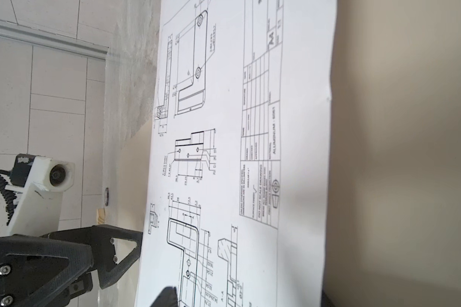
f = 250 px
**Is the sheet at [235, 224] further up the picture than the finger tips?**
Yes.

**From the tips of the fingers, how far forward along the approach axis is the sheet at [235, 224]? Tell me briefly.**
About 4.2 centimeters, forward only.

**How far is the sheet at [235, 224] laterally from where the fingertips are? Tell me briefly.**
From here, 0.2 centimeters left.

